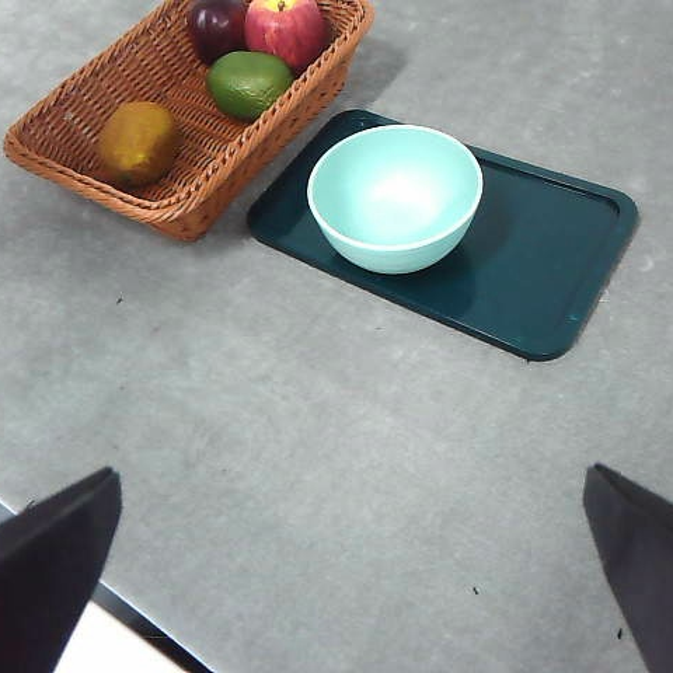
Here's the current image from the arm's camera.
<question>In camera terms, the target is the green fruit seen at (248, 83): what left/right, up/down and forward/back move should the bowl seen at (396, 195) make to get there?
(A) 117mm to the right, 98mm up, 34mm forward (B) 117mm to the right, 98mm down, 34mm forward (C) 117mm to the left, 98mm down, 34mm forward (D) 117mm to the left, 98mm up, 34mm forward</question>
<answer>(D)</answer>
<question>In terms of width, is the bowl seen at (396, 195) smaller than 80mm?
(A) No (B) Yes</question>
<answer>(A)</answer>
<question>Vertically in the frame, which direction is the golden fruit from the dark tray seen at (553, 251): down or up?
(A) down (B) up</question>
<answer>(B)</answer>
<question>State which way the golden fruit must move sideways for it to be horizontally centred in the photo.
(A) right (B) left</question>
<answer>(A)</answer>
